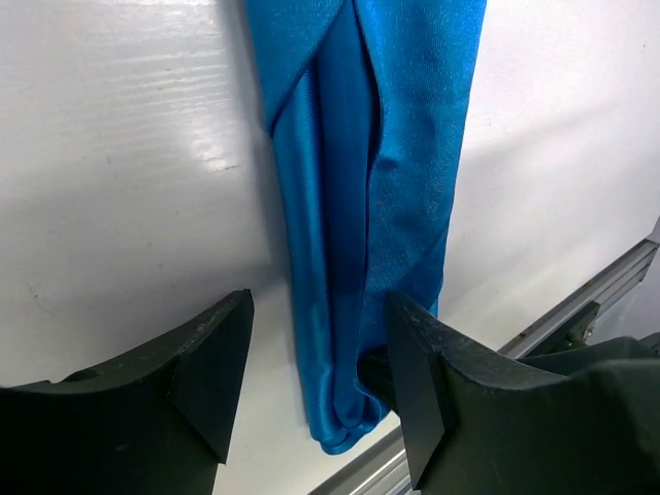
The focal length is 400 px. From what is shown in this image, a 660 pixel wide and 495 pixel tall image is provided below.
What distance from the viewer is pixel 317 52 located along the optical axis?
4.72 inches

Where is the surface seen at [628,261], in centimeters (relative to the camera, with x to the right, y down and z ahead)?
(40.0, 1.1, 54.0)

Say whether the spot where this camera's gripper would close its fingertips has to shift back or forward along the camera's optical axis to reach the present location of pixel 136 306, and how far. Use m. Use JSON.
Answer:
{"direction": "back", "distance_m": 0.025}

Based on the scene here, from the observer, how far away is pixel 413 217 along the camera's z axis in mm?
171

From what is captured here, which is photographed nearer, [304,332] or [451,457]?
[451,457]

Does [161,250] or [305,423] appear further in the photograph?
[305,423]

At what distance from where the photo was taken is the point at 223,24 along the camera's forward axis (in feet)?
0.348

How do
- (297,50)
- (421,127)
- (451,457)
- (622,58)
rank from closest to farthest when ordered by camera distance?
1. (451,457)
2. (297,50)
3. (421,127)
4. (622,58)

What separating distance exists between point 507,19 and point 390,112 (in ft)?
0.289

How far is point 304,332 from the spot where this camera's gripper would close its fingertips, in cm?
3.1

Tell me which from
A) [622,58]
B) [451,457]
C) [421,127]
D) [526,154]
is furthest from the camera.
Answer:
[622,58]

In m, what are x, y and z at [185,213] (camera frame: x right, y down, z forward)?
(-0.045, -0.012, 0.122)

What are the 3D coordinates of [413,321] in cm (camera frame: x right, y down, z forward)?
(2.2, 1.8, 10.9)

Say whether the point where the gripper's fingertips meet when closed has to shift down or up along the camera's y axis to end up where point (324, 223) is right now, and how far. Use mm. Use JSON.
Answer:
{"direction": "up", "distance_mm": 28}

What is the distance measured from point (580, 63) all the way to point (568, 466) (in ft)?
0.866

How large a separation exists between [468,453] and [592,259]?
0.450 m

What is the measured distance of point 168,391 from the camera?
78 millimetres

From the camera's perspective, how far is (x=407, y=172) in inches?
6.27

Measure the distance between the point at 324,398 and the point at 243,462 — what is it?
0.050 metres

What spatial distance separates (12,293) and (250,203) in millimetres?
69

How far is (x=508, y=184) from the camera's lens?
9.55 inches

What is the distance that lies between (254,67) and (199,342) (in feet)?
0.257

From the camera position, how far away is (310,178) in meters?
0.138

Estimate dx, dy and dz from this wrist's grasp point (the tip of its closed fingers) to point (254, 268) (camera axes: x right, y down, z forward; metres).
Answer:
(-0.023, -0.011, -0.002)

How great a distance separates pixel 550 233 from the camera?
0.321 m

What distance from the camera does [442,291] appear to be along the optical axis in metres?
0.247

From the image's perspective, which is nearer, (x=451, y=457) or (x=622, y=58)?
(x=451, y=457)
